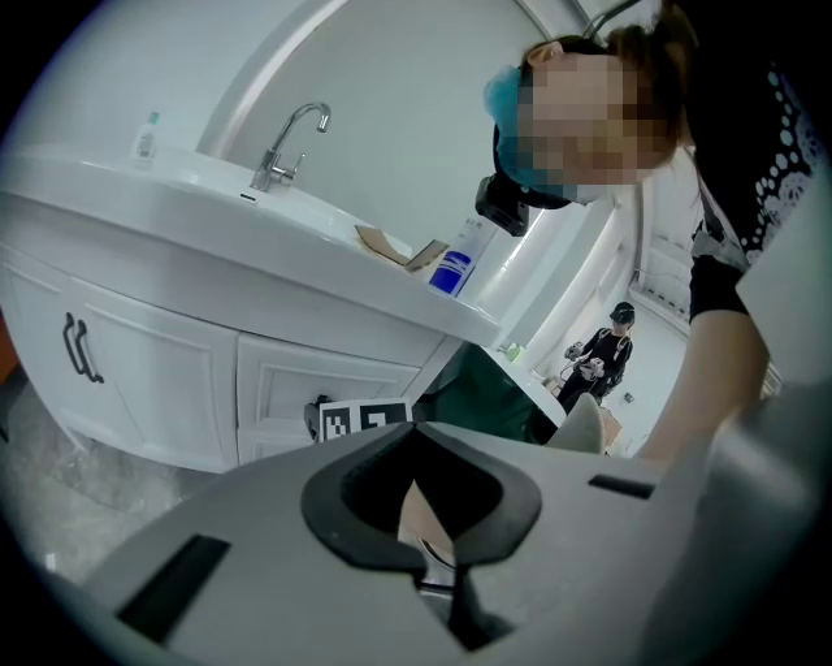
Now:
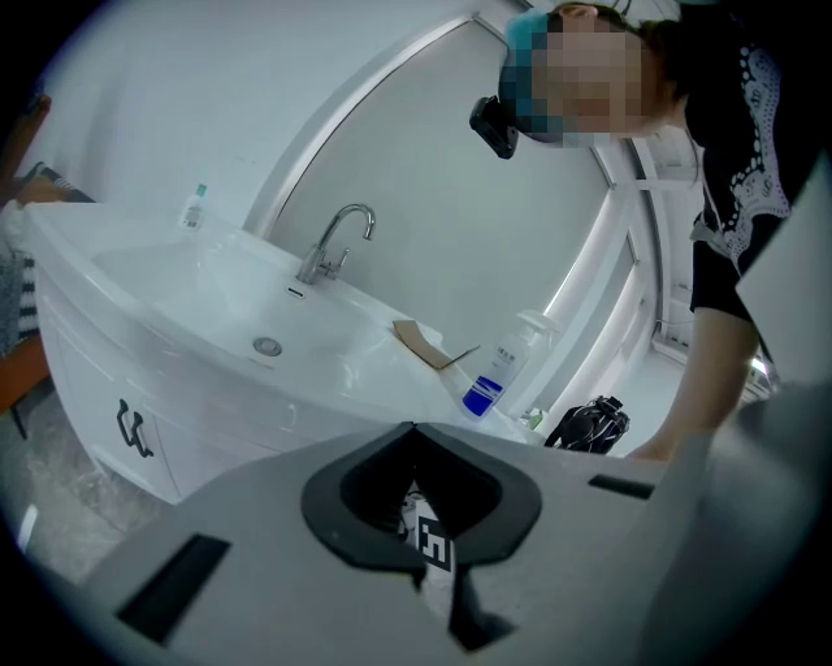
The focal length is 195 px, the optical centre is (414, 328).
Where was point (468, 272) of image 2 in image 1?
[439, 191]
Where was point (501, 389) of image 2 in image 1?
[469, 262]
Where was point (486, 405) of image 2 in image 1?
[455, 280]
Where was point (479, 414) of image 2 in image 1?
[449, 291]
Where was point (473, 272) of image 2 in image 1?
[445, 191]
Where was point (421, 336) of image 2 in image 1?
[389, 245]
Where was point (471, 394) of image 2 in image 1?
[439, 272]
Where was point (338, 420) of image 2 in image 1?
[260, 228]
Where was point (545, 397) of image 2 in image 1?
[521, 331]
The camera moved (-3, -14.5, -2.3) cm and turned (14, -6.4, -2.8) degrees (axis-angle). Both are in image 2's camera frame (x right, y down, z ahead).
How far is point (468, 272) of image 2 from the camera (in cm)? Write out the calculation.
In image 1: (439, 191)
Lens distortion: too large to triangulate
Estimated depth ≈ 95.0 cm
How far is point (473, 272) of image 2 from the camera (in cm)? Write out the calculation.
In image 1: (445, 191)
Lens distortion: too large to triangulate
Estimated depth ≈ 95.9 cm
